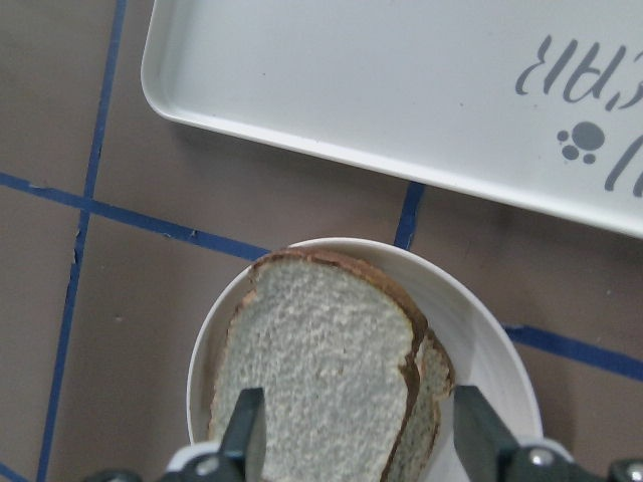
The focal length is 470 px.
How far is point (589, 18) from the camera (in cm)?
22.2
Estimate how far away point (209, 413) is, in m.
0.291
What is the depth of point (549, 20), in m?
0.229
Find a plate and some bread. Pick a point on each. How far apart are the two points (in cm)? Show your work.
Plate: pixel (480, 350), depth ≈ 23.0 cm
Bread: pixel (352, 367), depth ≈ 22.4 cm
Difference in the image plane ≈ 6.4 cm
Depth difference = 23.0 - 22.4 = 0.6 cm
Total distance = √(difference in the image plane² + depth difference²) = √(6.4² + 0.6²) = 6.4 cm
